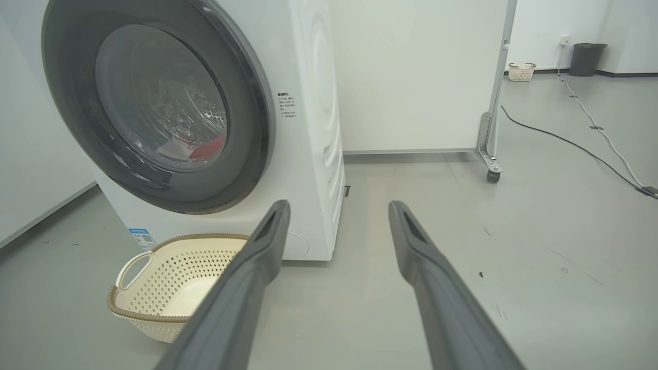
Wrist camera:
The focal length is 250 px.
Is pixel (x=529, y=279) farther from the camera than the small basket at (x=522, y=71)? no
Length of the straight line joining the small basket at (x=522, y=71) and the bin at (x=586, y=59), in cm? roughly 58.8 centimeters
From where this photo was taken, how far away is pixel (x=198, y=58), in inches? I'd say 18.2 inches.
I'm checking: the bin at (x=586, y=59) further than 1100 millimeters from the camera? yes
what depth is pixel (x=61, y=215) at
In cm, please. Somewhere near 114.6 centimeters.
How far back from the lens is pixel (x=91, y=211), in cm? 114.8 centimeters or so.
